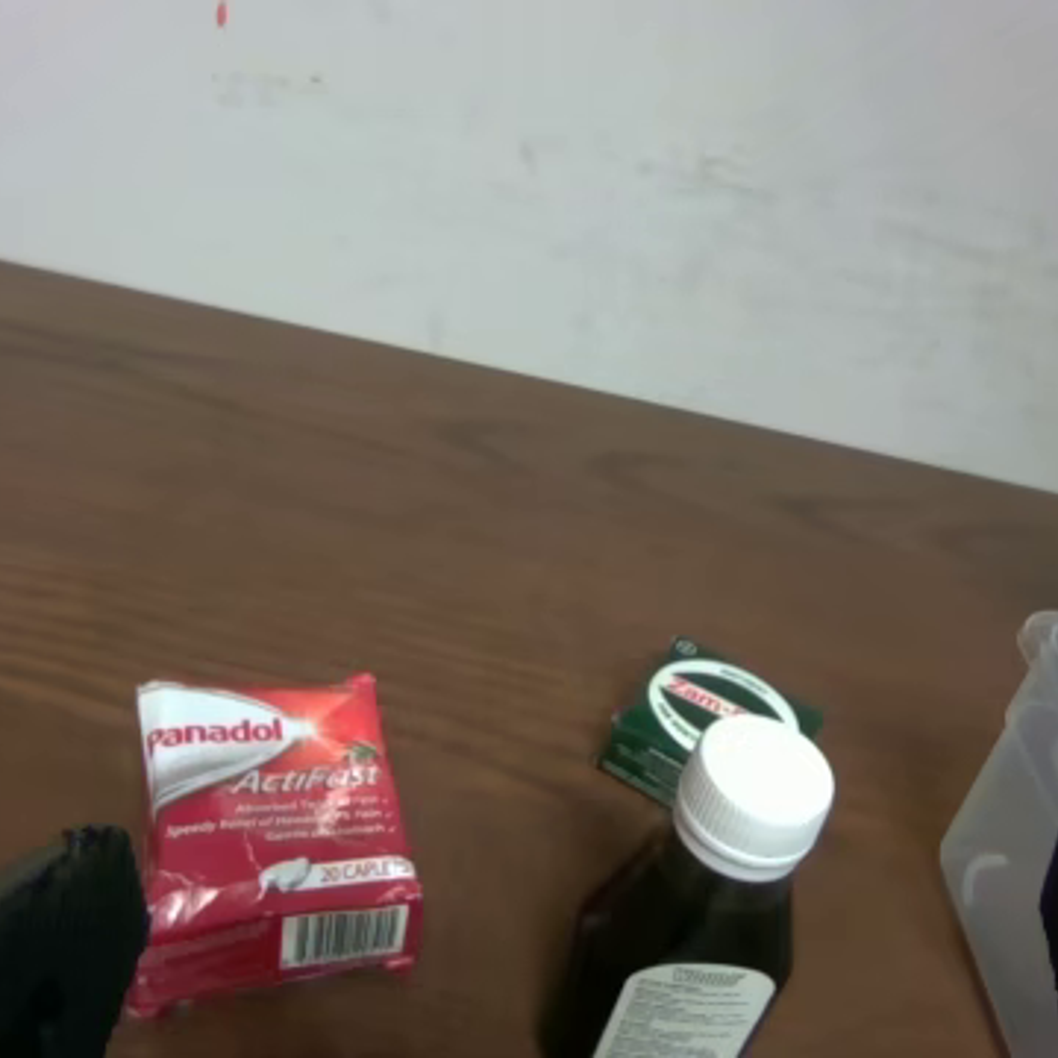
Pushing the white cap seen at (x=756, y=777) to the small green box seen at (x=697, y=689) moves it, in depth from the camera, farther
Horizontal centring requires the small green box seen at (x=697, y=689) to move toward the left.
